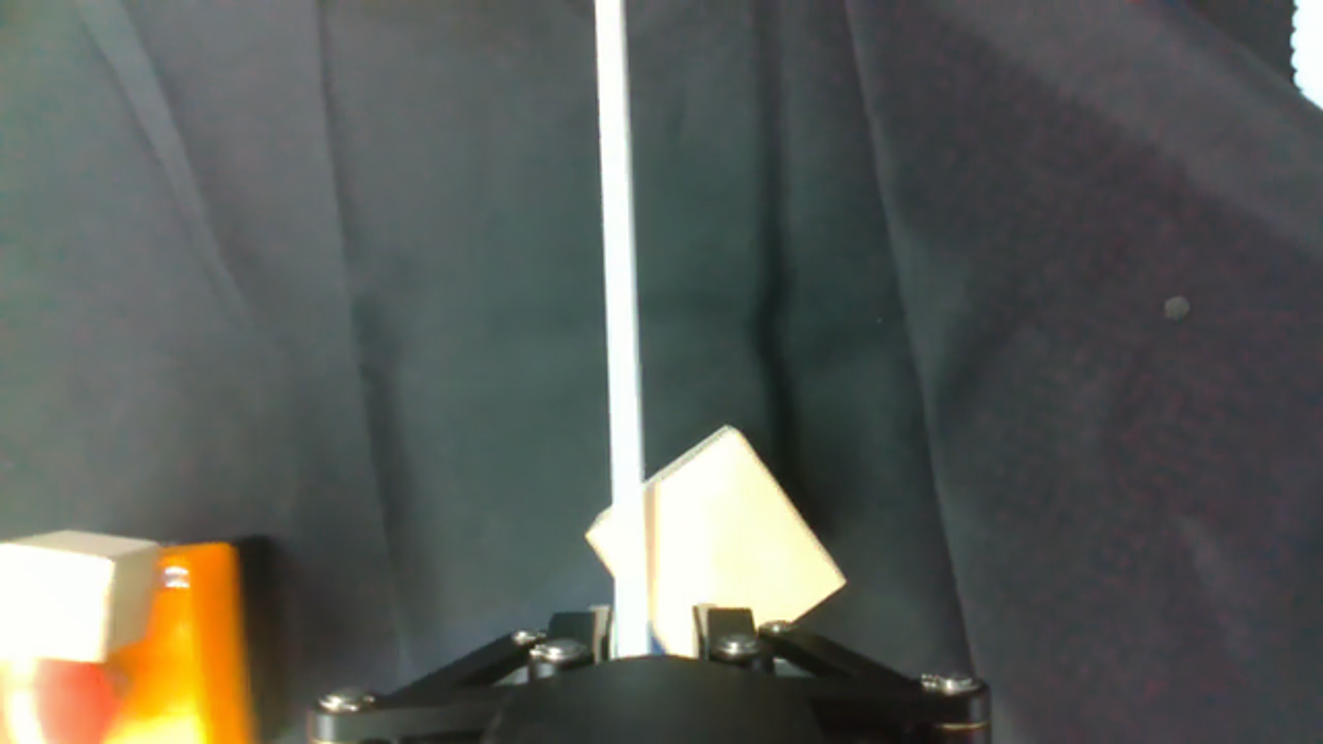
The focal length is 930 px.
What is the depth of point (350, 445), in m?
0.354
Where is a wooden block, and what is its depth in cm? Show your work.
Position in the image: (736, 554)
Endpoints: (652, 598), (789, 502)
Size in the image = sqrt((789 - 652)**2 + (598 - 502)**2) = 167 px
Actual size ~ 5.3 cm
Distance from the camera = focal length * actual size / size in the image = 930 * 5.3 / 167 = 29.5 cm
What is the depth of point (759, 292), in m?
0.359
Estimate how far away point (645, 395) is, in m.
0.357
